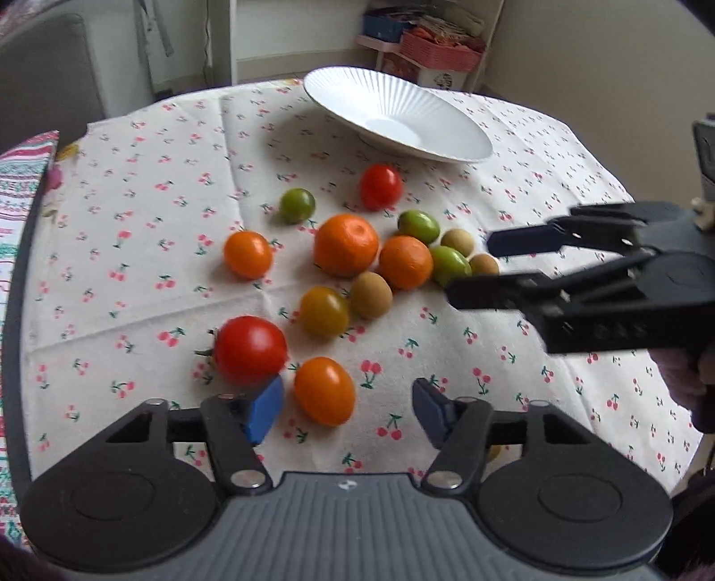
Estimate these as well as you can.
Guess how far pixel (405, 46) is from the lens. Maybe 969 mm.
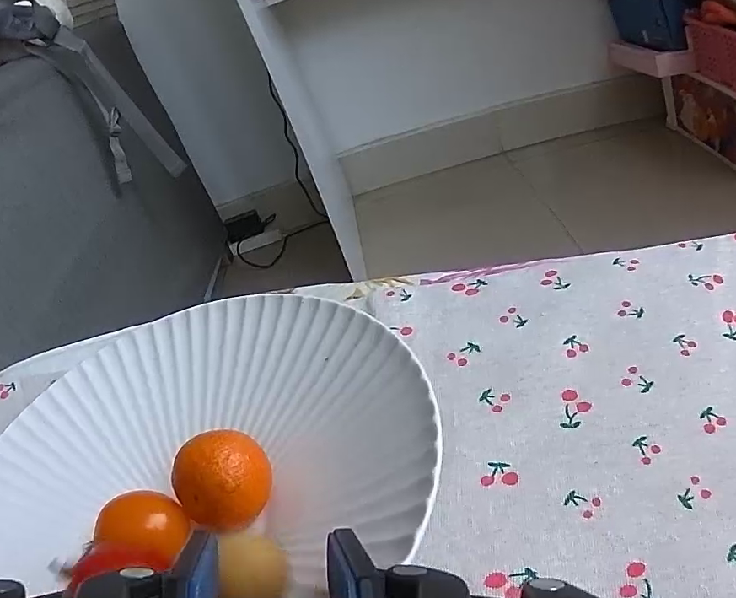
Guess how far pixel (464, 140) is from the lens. Maybe 1235 mm.
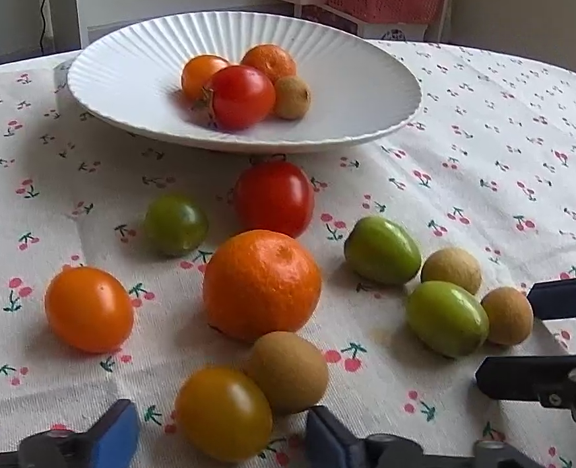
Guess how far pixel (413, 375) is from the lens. Maybe 179 mm.
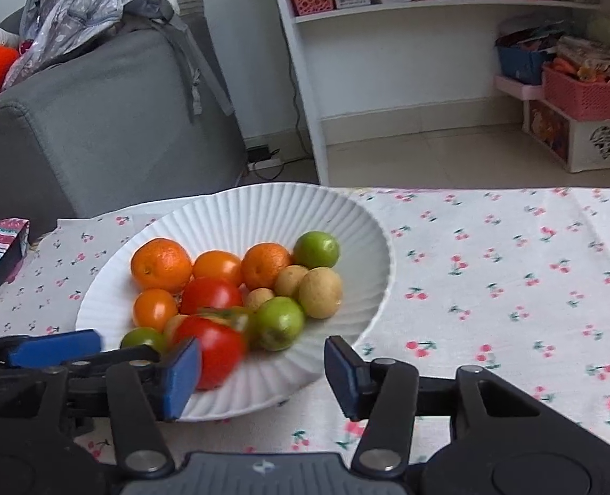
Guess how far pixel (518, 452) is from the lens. Maybe 55 mm.
